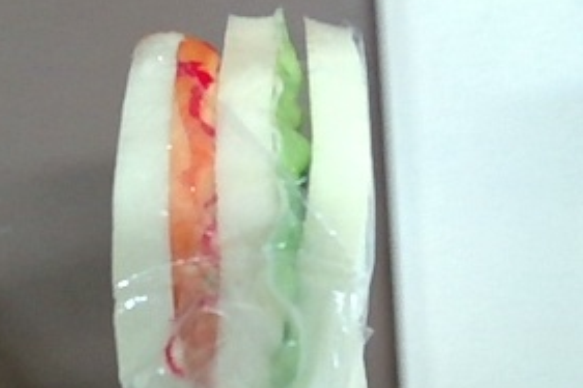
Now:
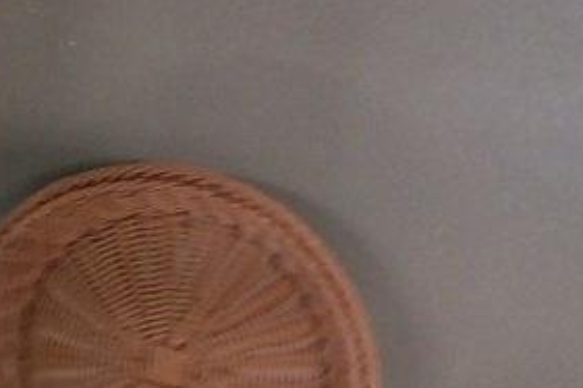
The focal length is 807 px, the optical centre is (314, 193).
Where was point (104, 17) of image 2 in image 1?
out of view
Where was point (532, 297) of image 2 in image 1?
hidden
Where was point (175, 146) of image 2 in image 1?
out of view
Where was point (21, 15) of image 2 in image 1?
out of view
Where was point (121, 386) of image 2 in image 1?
out of view
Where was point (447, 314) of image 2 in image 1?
[47, 316]
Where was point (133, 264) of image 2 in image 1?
out of view
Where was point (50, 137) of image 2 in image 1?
out of view
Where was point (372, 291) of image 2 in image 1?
out of view
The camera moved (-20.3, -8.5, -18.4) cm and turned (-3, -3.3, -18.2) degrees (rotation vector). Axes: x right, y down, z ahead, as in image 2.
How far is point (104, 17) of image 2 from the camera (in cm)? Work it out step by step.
Same point in image 1: out of view, so can't triangulate
Depth by eye ≈ 55.6 cm
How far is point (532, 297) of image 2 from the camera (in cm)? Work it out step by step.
Same point in image 1: hidden, so can't triangulate
Depth by eye ≈ 55.7 cm
